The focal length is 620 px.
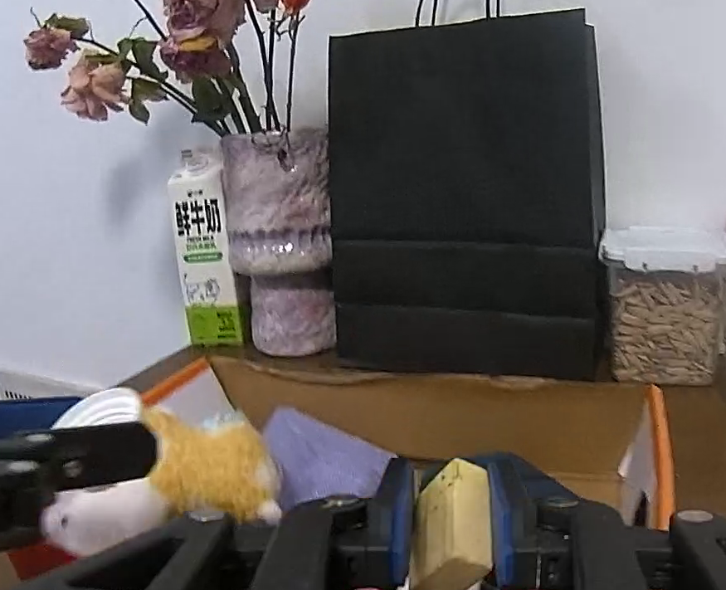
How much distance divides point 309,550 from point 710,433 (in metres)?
0.433

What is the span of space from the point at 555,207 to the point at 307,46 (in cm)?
37.1

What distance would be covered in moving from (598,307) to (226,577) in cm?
48.4

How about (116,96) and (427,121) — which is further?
(116,96)

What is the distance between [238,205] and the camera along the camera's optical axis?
2.110 feet

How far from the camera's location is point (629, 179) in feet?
1.875

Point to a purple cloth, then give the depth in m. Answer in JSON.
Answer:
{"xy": [316, 459], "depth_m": 0.402}

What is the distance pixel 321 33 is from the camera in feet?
2.225

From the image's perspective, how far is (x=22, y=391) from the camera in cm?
119.0

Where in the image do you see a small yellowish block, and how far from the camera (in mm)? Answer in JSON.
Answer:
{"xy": [453, 529], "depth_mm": 111}

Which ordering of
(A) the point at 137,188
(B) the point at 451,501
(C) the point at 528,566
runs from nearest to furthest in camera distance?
1. (C) the point at 528,566
2. (B) the point at 451,501
3. (A) the point at 137,188

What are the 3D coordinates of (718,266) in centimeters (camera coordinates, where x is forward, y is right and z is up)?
(45.2, 29.3, 2.7)

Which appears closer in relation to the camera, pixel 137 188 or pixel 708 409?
pixel 708 409

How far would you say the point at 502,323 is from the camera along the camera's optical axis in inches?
21.56

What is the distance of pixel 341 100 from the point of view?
575 mm

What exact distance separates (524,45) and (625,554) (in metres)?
0.486

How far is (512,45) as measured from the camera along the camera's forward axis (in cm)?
48.6

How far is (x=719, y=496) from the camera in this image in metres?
0.332

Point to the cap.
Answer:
[104, 407]

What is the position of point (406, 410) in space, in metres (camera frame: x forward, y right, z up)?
(0.419, 0.030, -0.079)
